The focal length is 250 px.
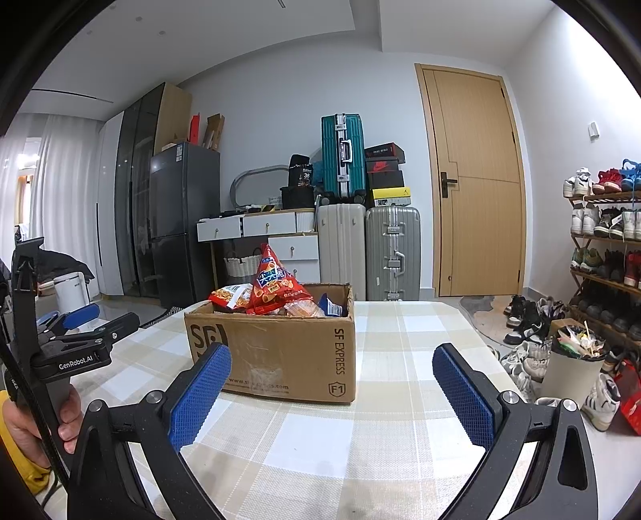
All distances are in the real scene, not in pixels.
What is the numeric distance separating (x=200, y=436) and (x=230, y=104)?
10.652 feet

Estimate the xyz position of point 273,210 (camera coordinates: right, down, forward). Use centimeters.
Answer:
(-47.8, -54.8, 190.3)

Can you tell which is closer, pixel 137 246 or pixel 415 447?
pixel 415 447

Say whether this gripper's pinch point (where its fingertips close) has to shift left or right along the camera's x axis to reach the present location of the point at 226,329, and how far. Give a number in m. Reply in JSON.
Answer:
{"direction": "left", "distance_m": 0.114}

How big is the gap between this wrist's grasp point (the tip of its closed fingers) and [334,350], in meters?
0.104

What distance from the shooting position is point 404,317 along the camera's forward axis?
50.0cm

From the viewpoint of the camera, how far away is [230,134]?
232.7 cm

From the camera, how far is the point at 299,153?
2.299m

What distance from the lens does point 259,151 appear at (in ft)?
7.687

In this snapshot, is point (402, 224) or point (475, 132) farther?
point (475, 132)

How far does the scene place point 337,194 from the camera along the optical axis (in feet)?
5.817

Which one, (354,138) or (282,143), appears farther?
(282,143)

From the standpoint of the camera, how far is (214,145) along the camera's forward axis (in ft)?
7.551

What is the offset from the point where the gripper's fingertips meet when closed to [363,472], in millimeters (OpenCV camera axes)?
(25, 123, 25)

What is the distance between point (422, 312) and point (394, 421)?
1.120ft

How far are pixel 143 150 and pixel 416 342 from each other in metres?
3.235

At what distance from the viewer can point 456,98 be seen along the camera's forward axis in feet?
6.349

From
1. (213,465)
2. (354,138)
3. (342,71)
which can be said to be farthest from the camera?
(342,71)

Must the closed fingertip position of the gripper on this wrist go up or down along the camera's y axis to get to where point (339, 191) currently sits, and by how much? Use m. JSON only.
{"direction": "up", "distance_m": 0.684}

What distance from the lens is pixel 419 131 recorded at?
209.4 cm

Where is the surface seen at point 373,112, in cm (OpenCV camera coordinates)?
(42.5, -172.0, 210.0)

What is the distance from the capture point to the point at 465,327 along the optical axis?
0.416m

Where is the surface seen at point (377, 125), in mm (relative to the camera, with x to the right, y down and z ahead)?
(468, -1567, 2132)

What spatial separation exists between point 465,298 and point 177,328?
2.578 meters

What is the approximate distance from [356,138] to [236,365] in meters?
1.854

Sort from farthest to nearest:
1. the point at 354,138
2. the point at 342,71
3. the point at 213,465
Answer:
1. the point at 342,71
2. the point at 354,138
3. the point at 213,465

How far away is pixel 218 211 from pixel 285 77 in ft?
5.817
